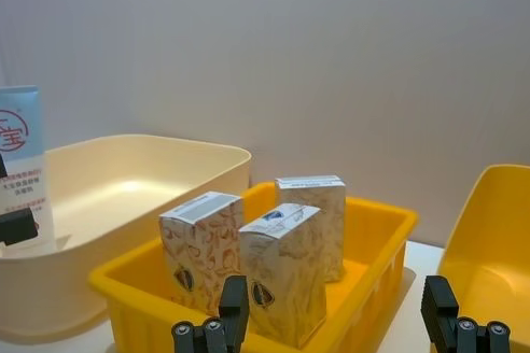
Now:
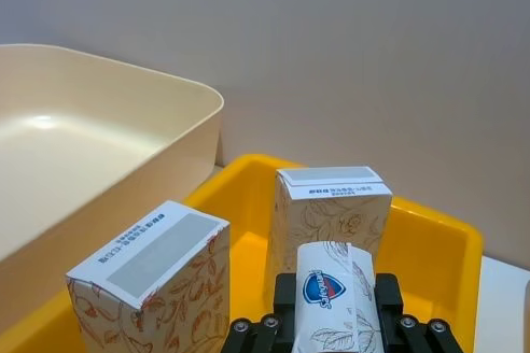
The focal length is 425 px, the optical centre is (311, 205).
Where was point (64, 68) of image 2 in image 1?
[144, 147]
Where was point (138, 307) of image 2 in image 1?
[193, 223]
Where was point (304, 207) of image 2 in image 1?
[288, 194]
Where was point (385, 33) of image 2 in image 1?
[350, 98]
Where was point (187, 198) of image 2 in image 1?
hidden
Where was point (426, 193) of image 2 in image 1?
[398, 206]
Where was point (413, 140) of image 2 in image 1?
[381, 168]
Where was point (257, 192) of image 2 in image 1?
[272, 207]
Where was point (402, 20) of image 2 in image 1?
[360, 88]
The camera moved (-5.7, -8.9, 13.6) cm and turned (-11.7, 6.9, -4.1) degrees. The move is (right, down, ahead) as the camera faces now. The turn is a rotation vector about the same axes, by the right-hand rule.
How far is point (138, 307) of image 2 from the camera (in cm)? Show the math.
Same point in image 1: (193, 223)
Lens distortion: small
Corrected for the turn = (193, 223) rotated by (11.7, -6.9, 4.1) degrees = (135, 123)
Disparity in y = 123 - 307 = -184 px
Pixels from centre = 123 - 205 = -82 px
Depth = (focal length × move down - pixels from centre × move ahead) / disparity = (425 × (-8.9) - (-82) × 13.6) / (-184) = (-3782.5 - (-1115.2)) / (-184) = -2667.3 / (-184) = 14.5 cm
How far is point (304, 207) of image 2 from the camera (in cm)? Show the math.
Same point in image 1: (288, 194)
Lens distortion: small
Corrected for the turn = (288, 194) rotated by (11.7, -6.9, 4.1) degrees = (239, 101)
Disparity in y = 101 - 207 = -106 px
Pixels from centre = 101 - 205 = -104 px
Depth = (focal length × move down - pixels from centre × move ahead) / disparity = (425 × (-8.9) - (-104) × 13.6) / (-106) = (-3782.5 - (-1414.4)) / (-106) = -2368.1 / (-106) = 22.3 cm
